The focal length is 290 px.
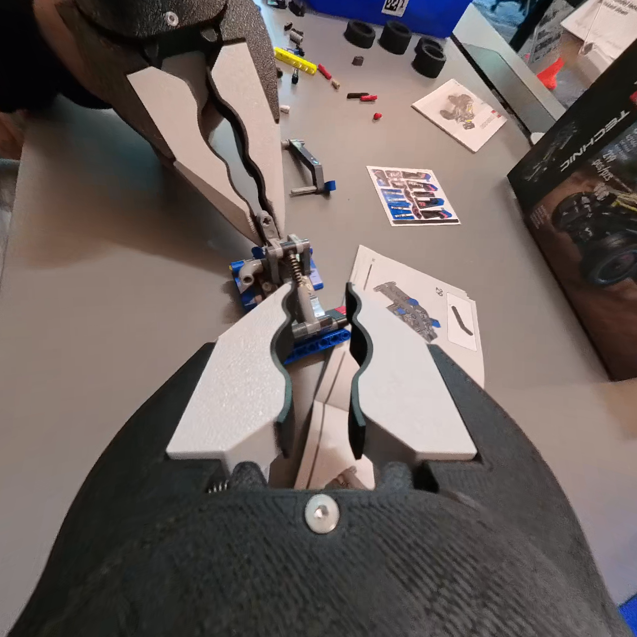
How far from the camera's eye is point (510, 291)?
27.3 cm

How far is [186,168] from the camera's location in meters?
0.15

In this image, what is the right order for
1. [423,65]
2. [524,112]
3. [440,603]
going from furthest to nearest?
1. [524,112]
2. [423,65]
3. [440,603]

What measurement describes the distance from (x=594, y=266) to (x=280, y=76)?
1.231ft

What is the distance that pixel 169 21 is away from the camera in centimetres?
13.6

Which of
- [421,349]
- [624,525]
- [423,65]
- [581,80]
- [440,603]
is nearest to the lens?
[440,603]

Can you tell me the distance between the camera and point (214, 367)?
0.278 ft

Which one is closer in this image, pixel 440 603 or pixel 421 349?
pixel 440 603

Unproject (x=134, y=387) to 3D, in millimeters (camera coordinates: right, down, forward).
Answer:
(-101, 38, 162)

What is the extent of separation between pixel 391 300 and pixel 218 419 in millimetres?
176

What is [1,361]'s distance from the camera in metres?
0.15

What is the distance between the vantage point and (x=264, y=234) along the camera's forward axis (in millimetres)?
172

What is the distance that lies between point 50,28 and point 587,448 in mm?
441

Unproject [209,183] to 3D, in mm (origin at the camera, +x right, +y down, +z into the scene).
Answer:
(-60, -75, 159)

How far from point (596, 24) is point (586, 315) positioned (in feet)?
1.13

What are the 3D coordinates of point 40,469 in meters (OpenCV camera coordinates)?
(-0.129, 0.070, 0.138)

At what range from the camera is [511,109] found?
0.45 metres

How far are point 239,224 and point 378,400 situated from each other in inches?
5.55

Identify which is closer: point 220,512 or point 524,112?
point 220,512

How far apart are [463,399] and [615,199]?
30.6 cm

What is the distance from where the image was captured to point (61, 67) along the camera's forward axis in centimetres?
17.9

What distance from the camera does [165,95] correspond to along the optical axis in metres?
0.14
